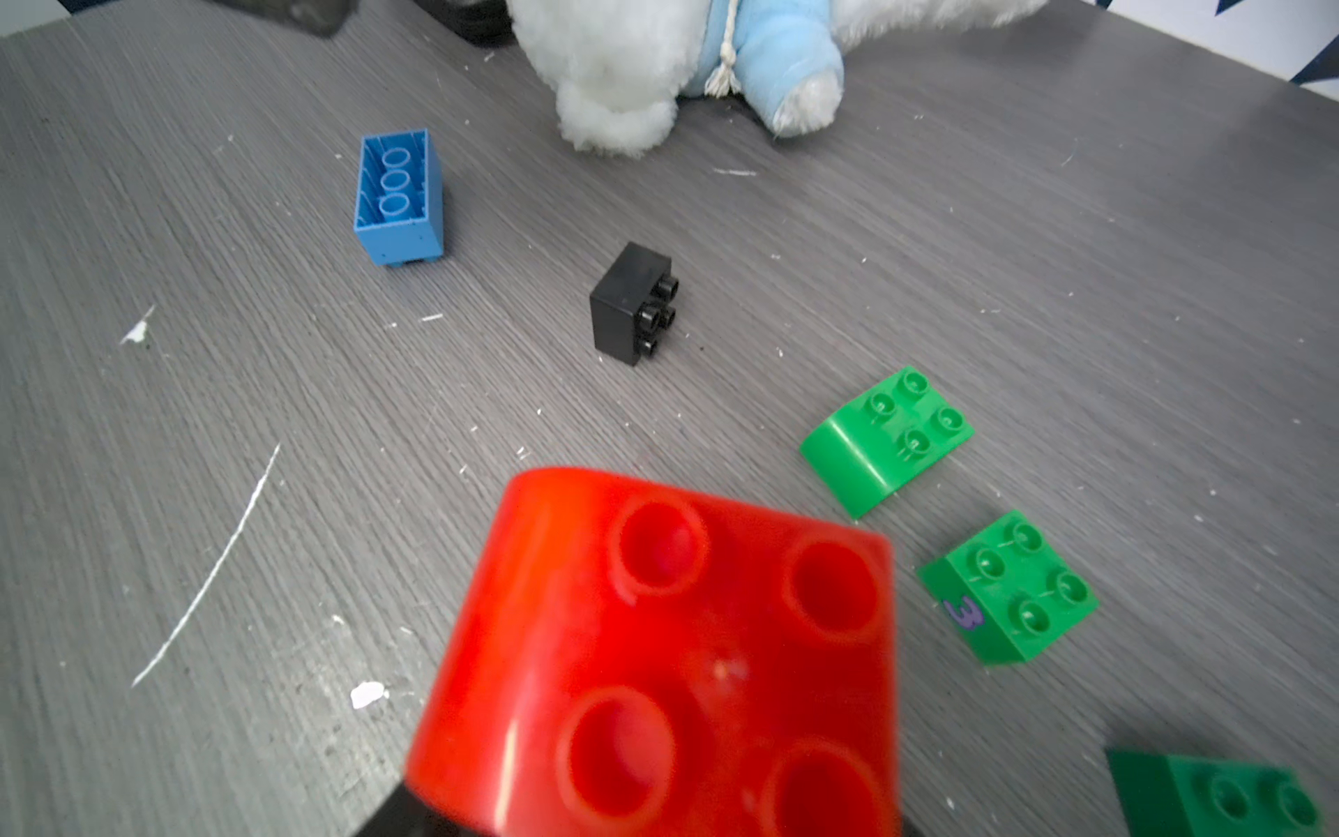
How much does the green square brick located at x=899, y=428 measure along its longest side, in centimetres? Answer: Maybe 5.0 centimetres.
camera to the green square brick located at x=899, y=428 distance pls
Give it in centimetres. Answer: Maybe 16.1 centimetres.
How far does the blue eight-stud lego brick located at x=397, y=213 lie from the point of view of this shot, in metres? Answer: Around 0.210 metres.
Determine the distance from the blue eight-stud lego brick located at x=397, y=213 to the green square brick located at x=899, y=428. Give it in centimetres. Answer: My estimate is 22.3 centimetres.
